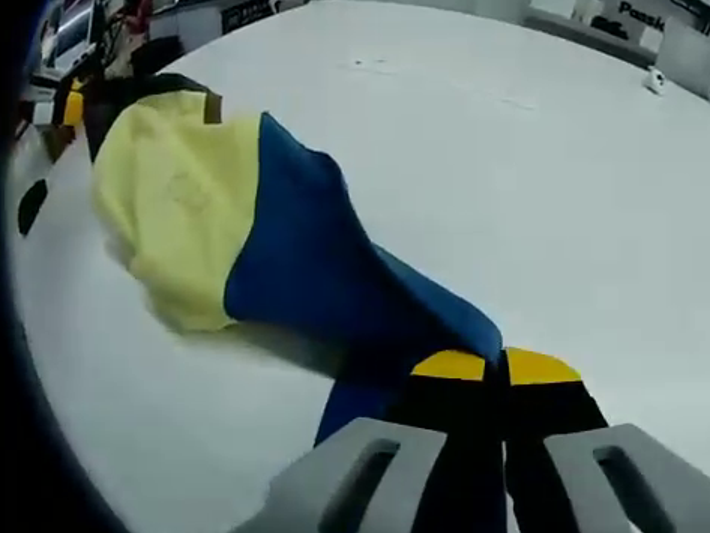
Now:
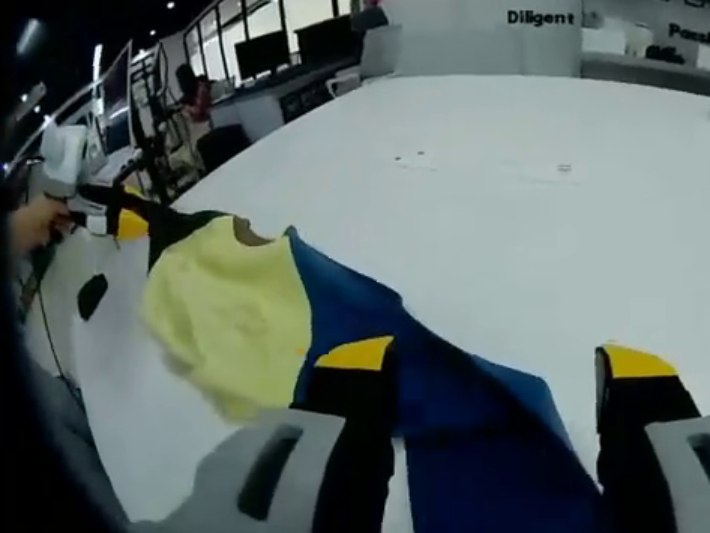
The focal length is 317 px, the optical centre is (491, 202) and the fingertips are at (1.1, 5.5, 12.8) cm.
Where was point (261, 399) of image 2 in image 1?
[196, 284]
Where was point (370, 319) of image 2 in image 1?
[319, 206]
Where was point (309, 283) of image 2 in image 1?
[268, 166]
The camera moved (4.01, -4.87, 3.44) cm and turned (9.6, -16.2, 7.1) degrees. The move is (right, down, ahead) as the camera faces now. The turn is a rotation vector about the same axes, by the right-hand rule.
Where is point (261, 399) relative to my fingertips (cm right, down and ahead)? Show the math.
In image 1: (196, 284)
Lens distortion: too large to triangulate
Depth ≈ 14.0 cm
Right of the camera ≈ -15.6 cm
Down from the camera ≈ 13.4 cm
From the fingertips = (right, down, depth) - fingertips = (-15.6, 13.4, 14.0) - (1.1, 5.5, 12.8) = (-16.7, 7.9, 1.2) cm
Between the fingers? no
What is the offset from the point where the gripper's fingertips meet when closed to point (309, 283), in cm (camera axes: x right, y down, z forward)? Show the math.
In image 1: (268, 166)
Lens distortion: too large to triangulate
Depth ≈ 21.7 cm
Right of the camera ≈ -14.5 cm
Down from the camera ≈ 6.4 cm
From the fingertips = (right, down, depth) - fingertips = (-14.5, 6.4, 21.7) - (1.1, 5.5, 12.8) = (-15.6, 0.9, 8.9) cm
Between the fingers? no
